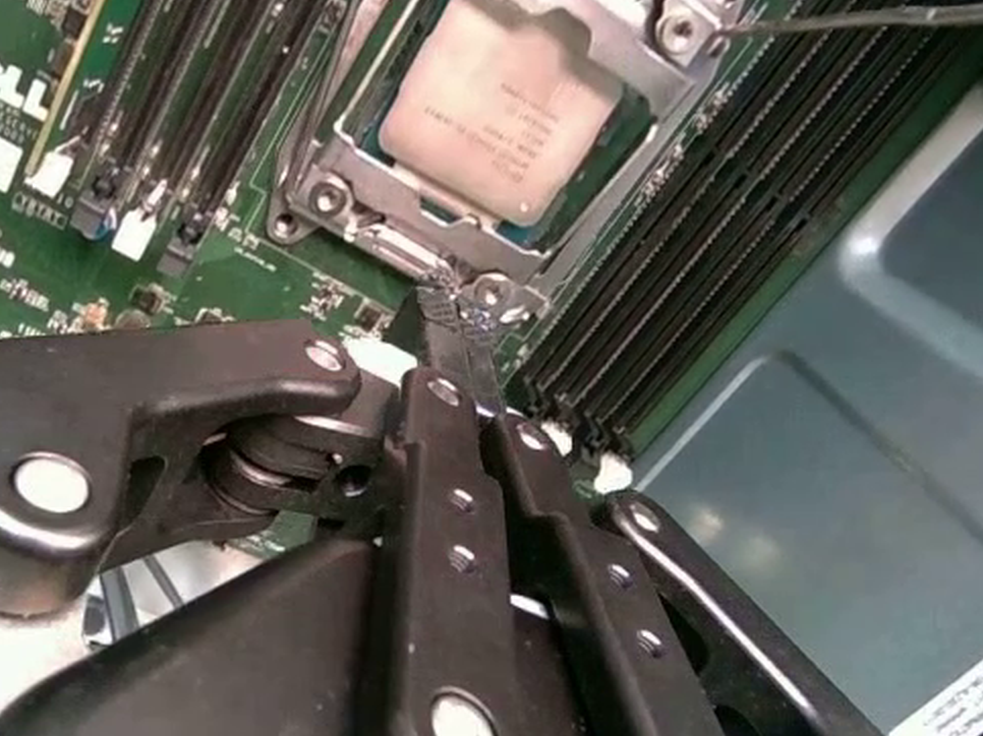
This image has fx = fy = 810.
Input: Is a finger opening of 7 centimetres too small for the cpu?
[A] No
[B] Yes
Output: A
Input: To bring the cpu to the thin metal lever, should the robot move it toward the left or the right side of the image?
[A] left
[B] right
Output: B
